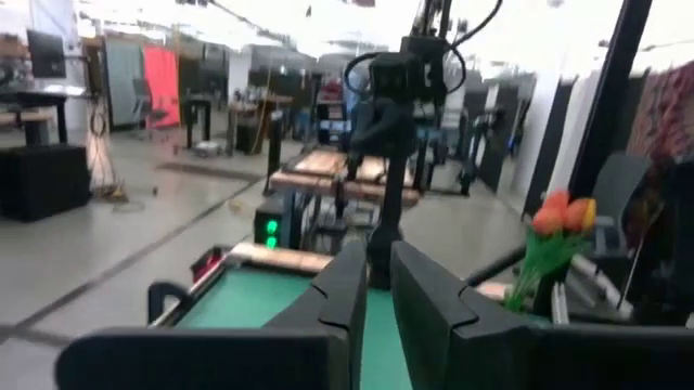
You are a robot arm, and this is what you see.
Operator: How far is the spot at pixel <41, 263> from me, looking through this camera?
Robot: Approximately 232.4 centimetres.
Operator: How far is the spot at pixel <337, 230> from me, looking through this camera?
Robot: Approximately 282.7 centimetres.
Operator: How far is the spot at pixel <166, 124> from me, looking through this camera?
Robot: Approximately 555.6 centimetres.
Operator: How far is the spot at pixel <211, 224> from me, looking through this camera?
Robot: Approximately 323.9 centimetres.
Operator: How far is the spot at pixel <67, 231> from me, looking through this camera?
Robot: Approximately 279.7 centimetres.
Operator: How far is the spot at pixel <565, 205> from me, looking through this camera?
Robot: Approximately 52.7 centimetres.
